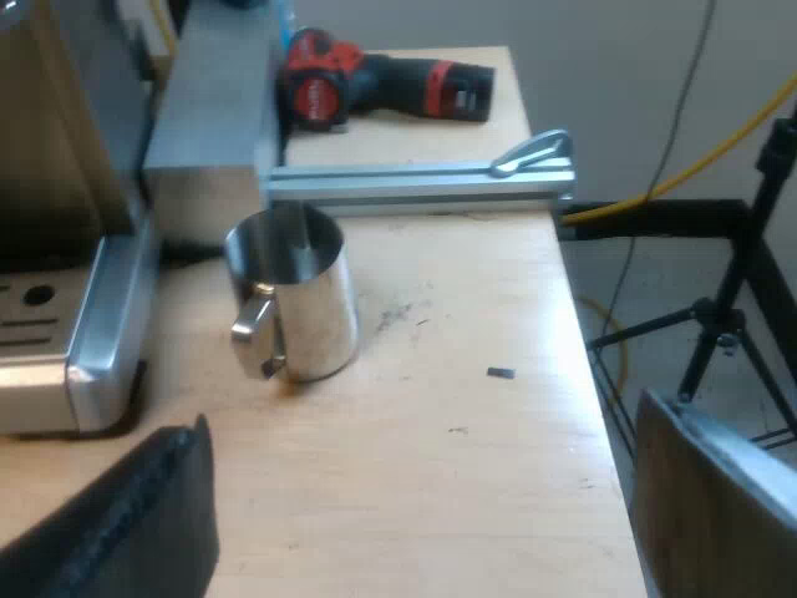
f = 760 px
Q1. I'm curious how wide the steel mug located at (294, 324) is. Use millimetres. Answer in JSON.
A1. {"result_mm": 70}

Q2. Measure longest side of the steel mug located at (294, 324). Use millimetres. Answer in JSON.
A2. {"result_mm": 112}

Q3. please estimate depth for the small dark chip located at (499, 373)
Use millimetres. Answer in JSON.
A3. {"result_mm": 498}

Q4. What's the z-distance of the steel mug located at (294, 324) from the camera? Use millimetres. Answer in JSON.
A4. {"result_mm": 457}

